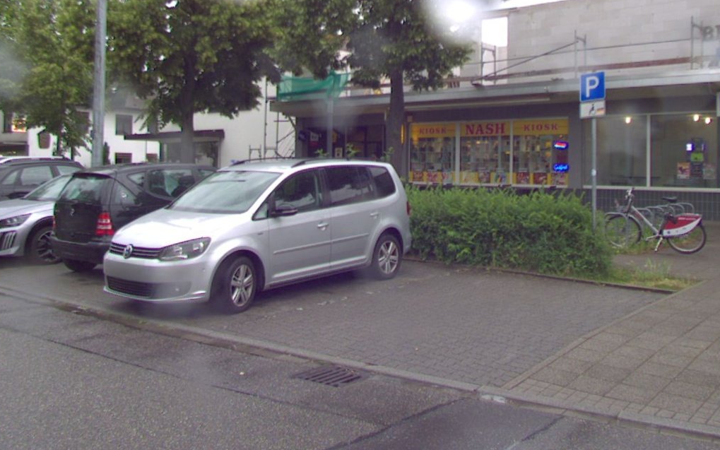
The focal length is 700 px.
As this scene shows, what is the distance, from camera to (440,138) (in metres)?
24.1

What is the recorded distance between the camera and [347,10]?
608 inches

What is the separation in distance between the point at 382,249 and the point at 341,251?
34.7 inches

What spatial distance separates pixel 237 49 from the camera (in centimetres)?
2329

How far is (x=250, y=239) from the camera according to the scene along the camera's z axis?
7757mm

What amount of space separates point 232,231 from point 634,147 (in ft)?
51.4

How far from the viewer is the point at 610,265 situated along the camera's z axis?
9.90 meters

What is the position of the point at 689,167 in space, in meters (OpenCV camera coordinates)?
(8.91, -1.52, 18.93)

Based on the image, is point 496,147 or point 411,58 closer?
point 411,58

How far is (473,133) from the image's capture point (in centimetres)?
2324

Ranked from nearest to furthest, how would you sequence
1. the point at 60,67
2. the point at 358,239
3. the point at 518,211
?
the point at 358,239 → the point at 518,211 → the point at 60,67

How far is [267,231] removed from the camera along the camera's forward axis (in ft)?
25.8

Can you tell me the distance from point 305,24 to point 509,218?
7.57 meters

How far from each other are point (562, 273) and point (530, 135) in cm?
1274

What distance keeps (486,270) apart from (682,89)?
35.6ft

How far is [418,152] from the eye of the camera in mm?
24828

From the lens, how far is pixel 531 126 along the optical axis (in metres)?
21.9

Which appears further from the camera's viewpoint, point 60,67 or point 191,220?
point 60,67

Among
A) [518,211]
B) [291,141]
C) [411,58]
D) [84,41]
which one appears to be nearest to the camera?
[518,211]

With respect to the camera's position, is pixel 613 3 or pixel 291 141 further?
pixel 291 141

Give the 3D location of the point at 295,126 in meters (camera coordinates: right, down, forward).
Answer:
(-3.06, -4.58, 33.29)

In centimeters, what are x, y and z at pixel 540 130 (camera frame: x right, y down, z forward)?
(562, -285, 2168)

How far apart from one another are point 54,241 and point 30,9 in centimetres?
2286
